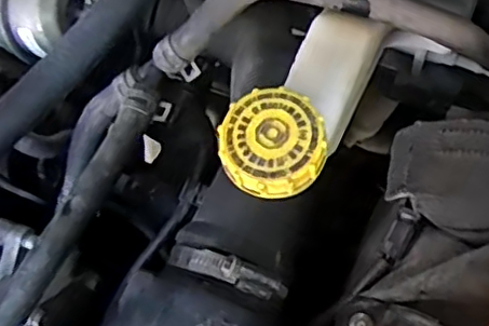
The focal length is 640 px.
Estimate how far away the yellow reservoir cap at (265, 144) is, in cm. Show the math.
Endpoints: (272, 88), (273, 201)
Real size: about 5.5 cm
Size in pixels = sqrt((273 - 272)^2 + (201 - 88)^2) = 113 px
Distance = focal length * real size / size in pixels = 640 * 5.5 / 113 = 31.2 cm
